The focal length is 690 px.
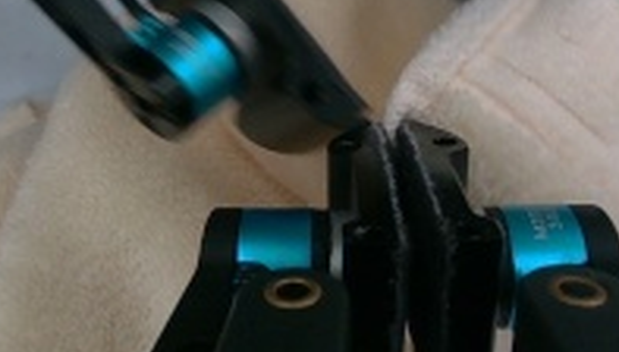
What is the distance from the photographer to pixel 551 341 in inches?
2.50

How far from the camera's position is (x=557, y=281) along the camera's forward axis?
7.0 centimetres

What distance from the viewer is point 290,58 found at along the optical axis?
132 mm

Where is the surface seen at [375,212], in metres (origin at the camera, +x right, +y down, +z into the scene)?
(0.008, 0.004, 0.086)

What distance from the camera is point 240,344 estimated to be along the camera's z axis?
6.3cm

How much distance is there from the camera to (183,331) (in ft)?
0.243

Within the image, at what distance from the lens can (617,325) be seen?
0.064 meters

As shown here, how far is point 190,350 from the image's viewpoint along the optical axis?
0.237ft

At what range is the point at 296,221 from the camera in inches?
3.43

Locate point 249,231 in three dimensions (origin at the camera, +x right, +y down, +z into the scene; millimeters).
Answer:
(-7, 7, 86)

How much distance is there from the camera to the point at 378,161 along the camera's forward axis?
0.319 feet
